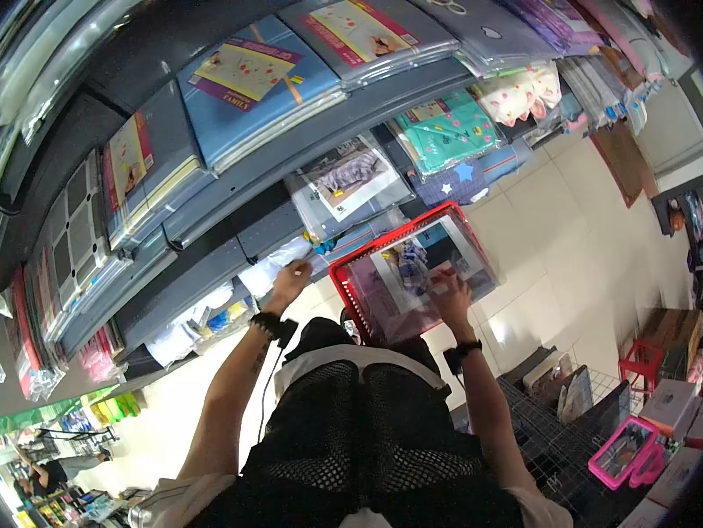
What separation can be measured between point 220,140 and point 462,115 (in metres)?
0.648

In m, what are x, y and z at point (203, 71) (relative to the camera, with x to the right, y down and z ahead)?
(-0.272, -0.367, 0.356)

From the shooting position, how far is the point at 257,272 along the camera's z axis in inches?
39.11

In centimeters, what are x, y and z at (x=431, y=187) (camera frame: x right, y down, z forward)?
(29.5, -27.9, 93.5)

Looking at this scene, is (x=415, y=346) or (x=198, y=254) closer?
(x=198, y=254)

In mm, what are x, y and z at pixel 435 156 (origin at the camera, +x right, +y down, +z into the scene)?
(224, -282, 651)

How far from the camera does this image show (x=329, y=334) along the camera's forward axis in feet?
3.233

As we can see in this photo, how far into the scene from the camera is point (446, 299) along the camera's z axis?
65.2 centimetres

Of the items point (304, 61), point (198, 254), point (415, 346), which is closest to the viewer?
point (304, 61)

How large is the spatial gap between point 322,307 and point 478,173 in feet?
3.478

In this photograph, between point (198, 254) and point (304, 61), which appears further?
point (198, 254)

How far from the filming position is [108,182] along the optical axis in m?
0.355

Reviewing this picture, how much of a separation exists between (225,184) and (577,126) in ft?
7.547

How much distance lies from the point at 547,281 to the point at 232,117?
2.015 metres

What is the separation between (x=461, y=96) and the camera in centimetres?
65.7

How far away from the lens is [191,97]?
353 millimetres

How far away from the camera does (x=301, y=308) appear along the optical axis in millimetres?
1461

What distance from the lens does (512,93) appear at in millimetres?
594

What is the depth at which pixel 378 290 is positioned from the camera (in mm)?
772

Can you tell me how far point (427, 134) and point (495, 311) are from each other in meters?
1.255

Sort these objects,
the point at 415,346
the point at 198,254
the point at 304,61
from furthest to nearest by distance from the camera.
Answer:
the point at 415,346
the point at 198,254
the point at 304,61

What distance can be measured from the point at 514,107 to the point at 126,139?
3.367 ft
